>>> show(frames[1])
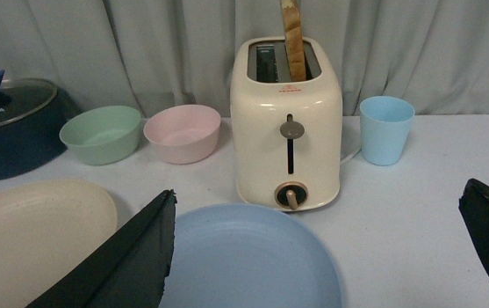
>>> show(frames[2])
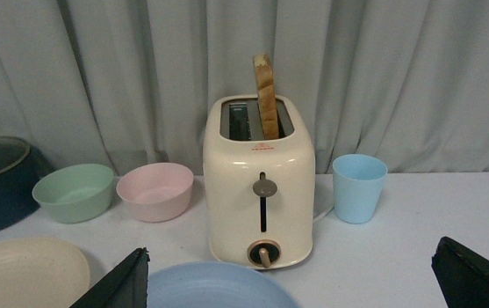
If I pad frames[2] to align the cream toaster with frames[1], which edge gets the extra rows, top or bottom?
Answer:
Bottom.
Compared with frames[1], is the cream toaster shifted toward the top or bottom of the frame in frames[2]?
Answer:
Bottom.
